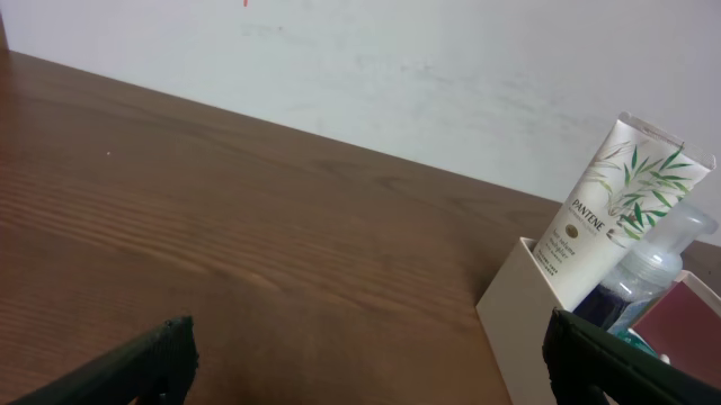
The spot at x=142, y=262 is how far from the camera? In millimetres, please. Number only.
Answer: 298
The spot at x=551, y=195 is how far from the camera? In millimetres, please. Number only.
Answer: 647
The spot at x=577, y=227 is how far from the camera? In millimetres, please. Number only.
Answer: 265
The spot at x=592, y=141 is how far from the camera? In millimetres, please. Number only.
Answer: 589
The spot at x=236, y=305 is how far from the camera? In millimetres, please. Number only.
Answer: 290
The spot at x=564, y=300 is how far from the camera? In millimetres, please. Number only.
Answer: 280
